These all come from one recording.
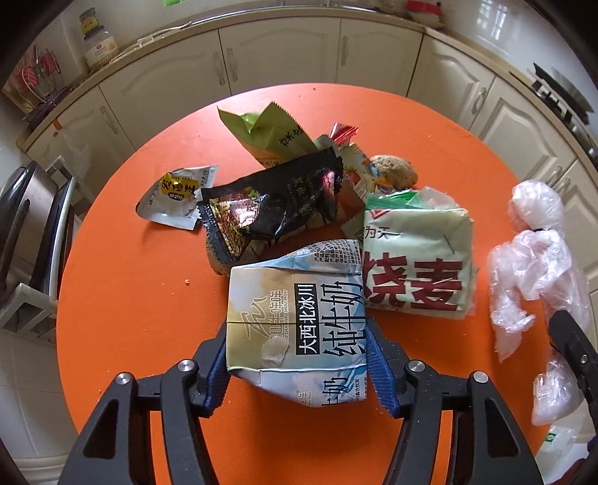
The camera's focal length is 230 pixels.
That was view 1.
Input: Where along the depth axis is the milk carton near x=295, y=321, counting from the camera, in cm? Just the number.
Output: 9.6
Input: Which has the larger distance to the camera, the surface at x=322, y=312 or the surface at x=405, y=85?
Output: surface at x=405, y=85
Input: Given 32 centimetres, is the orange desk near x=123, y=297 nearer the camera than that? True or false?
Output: True.
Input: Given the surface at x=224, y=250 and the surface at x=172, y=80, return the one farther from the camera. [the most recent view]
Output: surface at x=172, y=80
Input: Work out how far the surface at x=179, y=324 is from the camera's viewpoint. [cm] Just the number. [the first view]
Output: 13.9
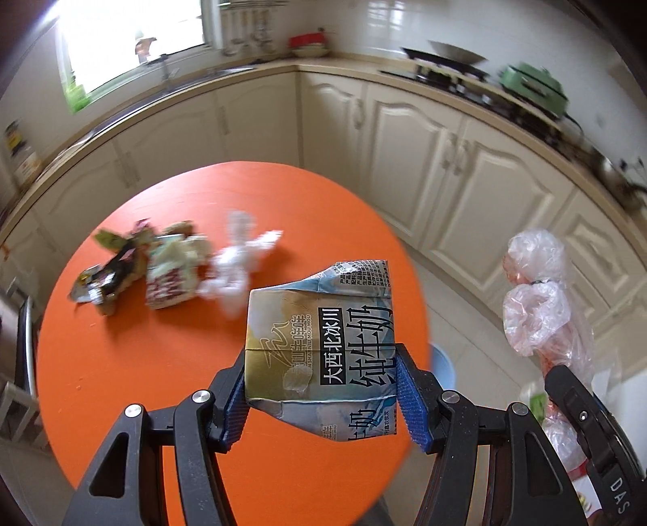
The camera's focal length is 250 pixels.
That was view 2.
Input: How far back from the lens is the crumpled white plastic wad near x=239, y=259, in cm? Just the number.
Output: 27.5
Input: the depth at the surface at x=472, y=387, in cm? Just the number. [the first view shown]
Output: 6.1
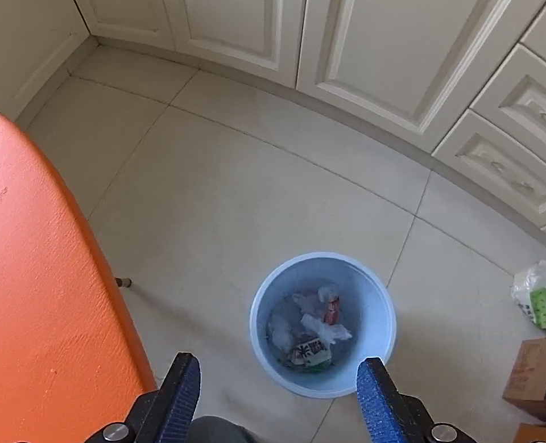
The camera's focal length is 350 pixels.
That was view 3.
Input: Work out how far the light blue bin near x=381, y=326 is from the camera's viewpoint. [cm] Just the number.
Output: 59.5
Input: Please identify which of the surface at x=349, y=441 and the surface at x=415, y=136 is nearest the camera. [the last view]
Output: surface at x=349, y=441
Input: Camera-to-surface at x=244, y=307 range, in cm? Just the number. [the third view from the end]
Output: 9.5
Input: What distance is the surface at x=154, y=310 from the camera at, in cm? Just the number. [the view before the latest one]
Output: 26.5
